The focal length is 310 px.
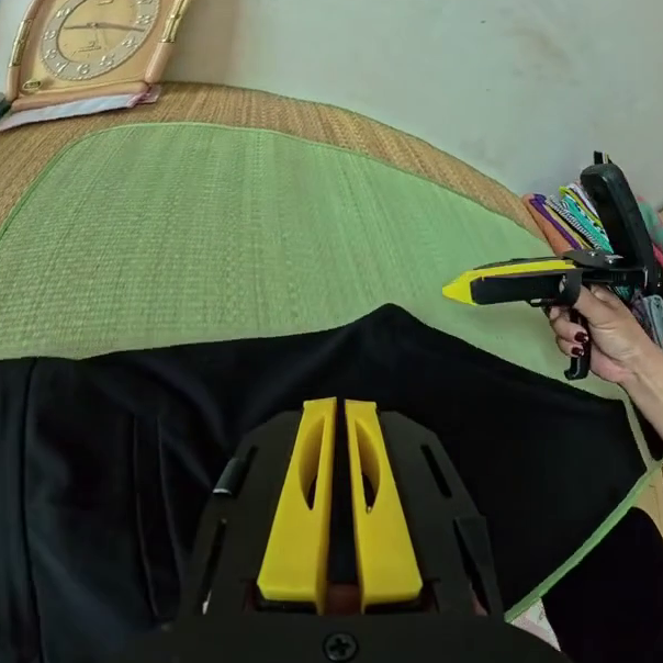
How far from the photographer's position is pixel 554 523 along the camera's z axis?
261 mm

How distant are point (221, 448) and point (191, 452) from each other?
0.83 inches

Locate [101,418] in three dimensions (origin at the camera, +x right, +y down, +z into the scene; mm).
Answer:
(-153, 47, 166)

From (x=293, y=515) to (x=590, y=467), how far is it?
506mm

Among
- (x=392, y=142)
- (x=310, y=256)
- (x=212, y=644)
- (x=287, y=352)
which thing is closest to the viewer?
(x=212, y=644)

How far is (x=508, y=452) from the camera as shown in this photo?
0.294 meters

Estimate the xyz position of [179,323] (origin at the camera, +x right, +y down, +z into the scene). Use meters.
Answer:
(-0.131, -0.012, 0.255)

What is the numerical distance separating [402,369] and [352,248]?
0.596 ft

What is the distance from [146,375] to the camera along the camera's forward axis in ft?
0.658

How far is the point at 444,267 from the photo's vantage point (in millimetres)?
456

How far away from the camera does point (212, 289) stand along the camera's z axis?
0.287m

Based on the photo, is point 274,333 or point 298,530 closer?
point 298,530

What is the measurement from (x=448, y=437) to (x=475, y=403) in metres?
0.067

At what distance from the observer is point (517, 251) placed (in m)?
0.647

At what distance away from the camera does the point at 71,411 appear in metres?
0.157

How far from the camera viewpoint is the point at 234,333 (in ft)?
0.878

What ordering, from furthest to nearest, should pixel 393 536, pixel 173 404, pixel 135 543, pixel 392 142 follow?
pixel 392 142 → pixel 173 404 → pixel 135 543 → pixel 393 536

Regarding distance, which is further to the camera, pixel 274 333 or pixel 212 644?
pixel 274 333

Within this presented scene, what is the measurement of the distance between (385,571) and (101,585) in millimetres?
180

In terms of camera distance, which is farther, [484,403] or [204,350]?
[484,403]

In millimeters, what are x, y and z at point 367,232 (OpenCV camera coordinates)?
(48, -140, 429)

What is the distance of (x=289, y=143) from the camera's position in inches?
20.35

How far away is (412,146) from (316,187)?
0.478 meters
